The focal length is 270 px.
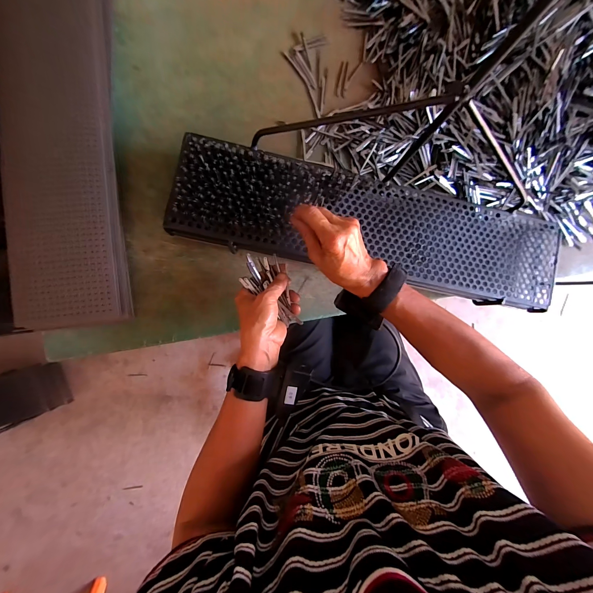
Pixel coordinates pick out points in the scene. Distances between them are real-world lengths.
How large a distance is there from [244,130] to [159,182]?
0.551 ft

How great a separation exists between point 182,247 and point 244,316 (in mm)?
192

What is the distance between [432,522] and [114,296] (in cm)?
45.0

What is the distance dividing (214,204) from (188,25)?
14.03 inches

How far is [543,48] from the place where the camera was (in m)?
0.401

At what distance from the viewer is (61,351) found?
1.330 ft

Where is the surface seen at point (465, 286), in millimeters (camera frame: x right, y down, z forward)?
(261, -16, 413)

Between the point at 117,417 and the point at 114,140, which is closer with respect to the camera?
the point at 114,140

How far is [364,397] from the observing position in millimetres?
431

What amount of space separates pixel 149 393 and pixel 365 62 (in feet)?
3.646

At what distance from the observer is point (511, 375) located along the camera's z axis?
282mm

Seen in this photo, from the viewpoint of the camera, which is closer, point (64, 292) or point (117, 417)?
point (64, 292)

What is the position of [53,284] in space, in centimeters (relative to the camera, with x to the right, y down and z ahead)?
(-34.0, -1.7, 37.7)

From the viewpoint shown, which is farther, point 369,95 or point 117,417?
point 117,417

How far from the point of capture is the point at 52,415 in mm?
874

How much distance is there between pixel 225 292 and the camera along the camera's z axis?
0.439 metres

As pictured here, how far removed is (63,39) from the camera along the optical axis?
38.5 centimetres

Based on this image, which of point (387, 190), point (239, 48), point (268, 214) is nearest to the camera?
point (268, 214)

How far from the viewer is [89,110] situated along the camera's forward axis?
39.4 cm

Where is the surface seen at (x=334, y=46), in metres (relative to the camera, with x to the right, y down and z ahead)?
(0.067, -0.442, 0.475)

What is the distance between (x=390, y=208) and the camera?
1.361 feet

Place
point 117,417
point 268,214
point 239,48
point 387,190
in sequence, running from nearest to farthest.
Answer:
point 268,214, point 387,190, point 239,48, point 117,417

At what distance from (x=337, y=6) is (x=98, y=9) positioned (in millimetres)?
390
